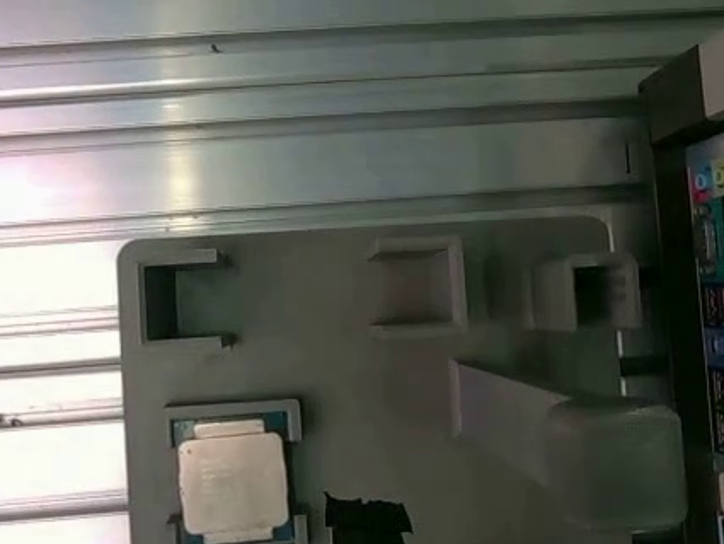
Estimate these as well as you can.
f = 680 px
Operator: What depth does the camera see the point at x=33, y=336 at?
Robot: 28.4 centimetres from the camera.
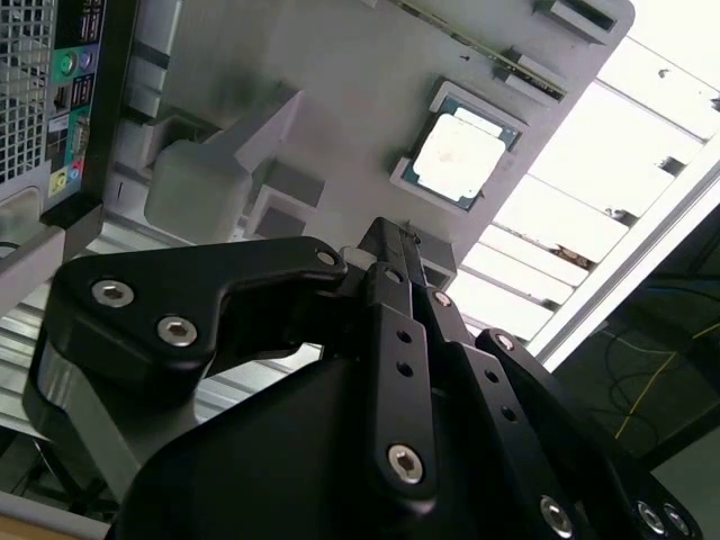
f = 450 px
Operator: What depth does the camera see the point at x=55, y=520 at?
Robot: 81.8 centimetres from the camera.
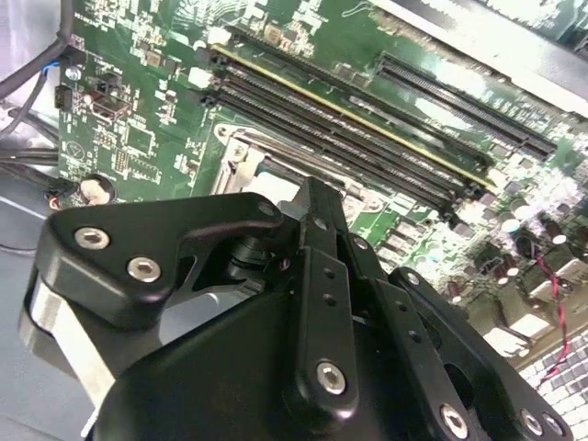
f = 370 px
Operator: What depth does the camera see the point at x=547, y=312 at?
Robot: 20.0 centimetres from the camera.
